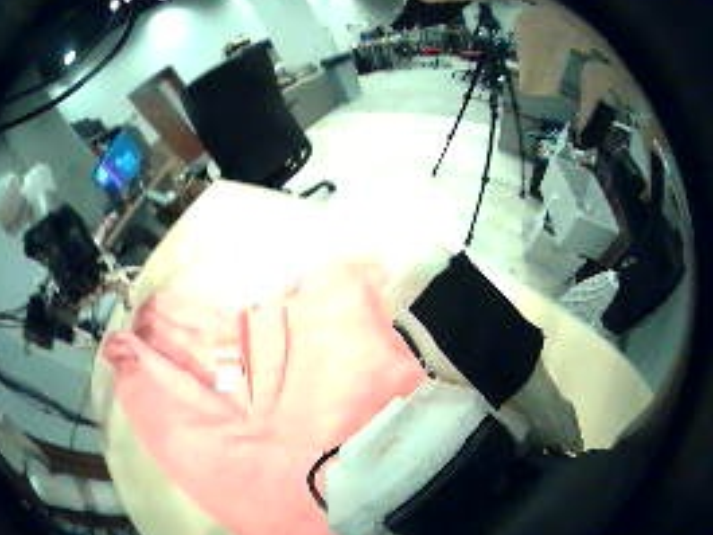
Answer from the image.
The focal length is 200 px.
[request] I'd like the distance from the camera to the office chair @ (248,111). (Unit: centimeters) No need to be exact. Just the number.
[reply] 65
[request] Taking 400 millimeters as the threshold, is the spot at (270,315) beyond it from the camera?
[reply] no
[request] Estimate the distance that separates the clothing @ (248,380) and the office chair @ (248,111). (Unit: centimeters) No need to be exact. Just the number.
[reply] 98
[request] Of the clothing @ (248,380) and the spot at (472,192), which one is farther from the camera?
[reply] spot at (472,192)
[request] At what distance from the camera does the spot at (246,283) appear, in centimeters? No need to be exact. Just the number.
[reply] 24
